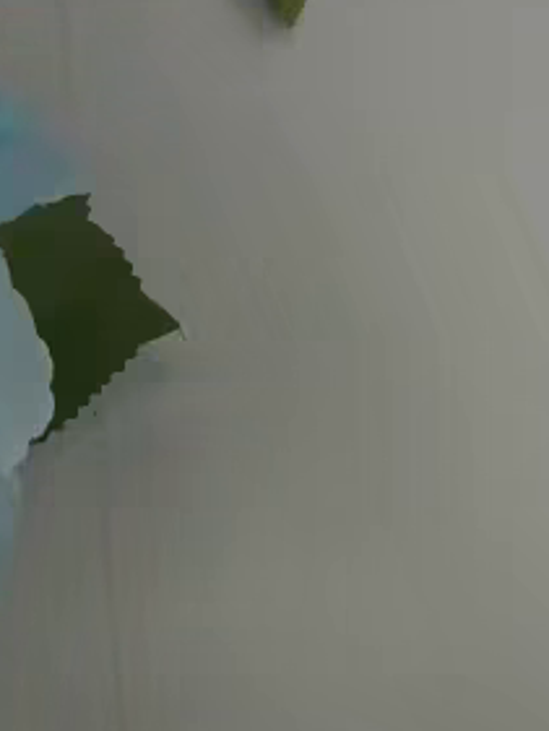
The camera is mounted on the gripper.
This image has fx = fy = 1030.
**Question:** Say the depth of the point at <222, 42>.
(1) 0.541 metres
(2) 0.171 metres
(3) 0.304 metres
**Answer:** 3

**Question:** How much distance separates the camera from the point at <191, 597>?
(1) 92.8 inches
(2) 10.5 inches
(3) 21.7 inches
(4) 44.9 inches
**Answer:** 2

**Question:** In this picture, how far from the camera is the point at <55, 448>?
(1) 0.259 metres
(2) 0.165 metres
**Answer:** 1

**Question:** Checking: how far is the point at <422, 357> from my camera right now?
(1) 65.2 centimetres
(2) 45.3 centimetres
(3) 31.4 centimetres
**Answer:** 3

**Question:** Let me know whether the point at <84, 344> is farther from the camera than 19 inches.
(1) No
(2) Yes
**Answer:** 1

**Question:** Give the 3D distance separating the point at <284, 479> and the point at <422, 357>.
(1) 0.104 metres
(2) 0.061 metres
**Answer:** 2

